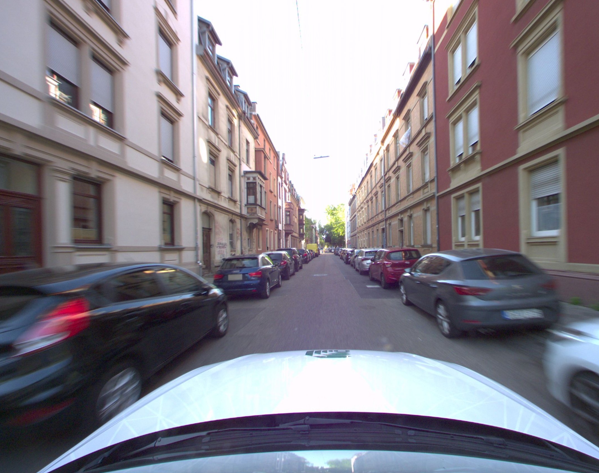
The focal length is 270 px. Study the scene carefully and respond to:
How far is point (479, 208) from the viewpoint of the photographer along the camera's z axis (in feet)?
32.0

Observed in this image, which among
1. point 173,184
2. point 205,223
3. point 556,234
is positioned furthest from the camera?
point 205,223

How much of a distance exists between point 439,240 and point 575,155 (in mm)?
7804

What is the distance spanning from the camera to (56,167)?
6867mm

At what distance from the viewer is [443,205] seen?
12806 mm

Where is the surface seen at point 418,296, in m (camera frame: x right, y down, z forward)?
(2.62, 1.30, 5.63)

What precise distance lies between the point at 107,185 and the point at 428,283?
900 centimetres

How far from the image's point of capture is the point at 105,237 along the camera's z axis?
8360 millimetres

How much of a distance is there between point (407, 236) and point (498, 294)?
15.8 metres

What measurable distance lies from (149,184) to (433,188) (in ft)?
42.6

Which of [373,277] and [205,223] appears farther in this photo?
[205,223]

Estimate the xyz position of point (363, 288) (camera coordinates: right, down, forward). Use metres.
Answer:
(2.39, 1.88, 9.74)

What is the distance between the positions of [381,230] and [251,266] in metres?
22.0

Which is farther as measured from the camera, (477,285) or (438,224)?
(438,224)

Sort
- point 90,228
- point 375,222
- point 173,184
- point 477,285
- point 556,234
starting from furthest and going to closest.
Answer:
point 375,222 → point 173,184 → point 90,228 → point 556,234 → point 477,285

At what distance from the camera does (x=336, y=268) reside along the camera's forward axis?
1949 cm

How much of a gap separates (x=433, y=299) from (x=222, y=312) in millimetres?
3914

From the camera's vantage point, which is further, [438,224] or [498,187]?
[438,224]

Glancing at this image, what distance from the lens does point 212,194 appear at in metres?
15.6

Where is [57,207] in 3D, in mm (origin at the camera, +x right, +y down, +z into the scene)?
(-5556, -643, 6854)

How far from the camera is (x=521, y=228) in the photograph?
745cm

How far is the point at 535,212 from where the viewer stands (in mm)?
7220

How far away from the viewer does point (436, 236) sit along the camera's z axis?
44.5ft
